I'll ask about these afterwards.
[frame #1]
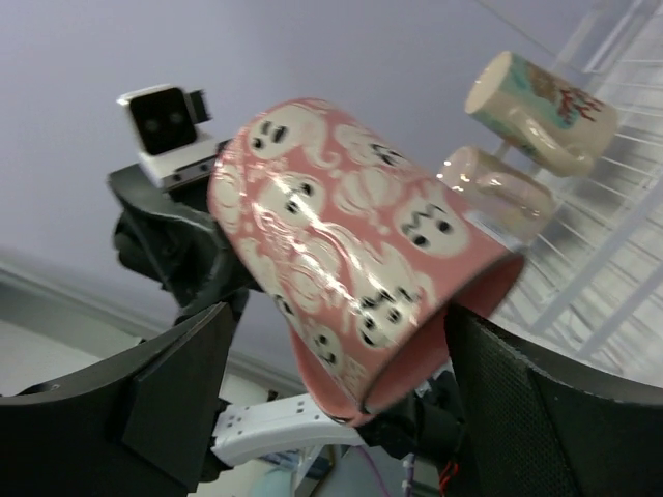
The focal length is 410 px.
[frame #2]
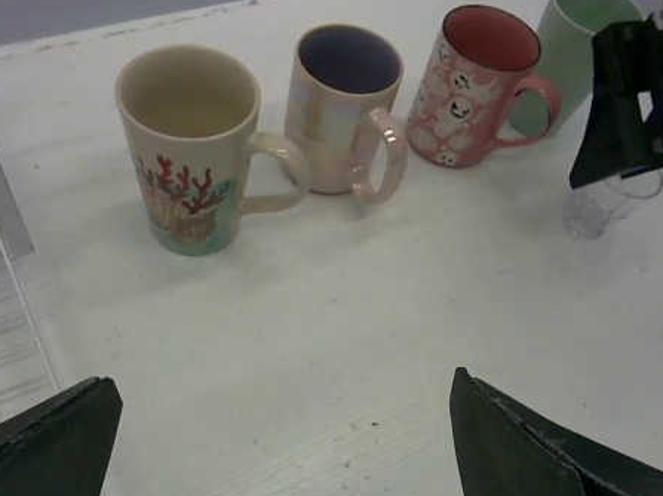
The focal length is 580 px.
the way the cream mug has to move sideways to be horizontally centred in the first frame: left.
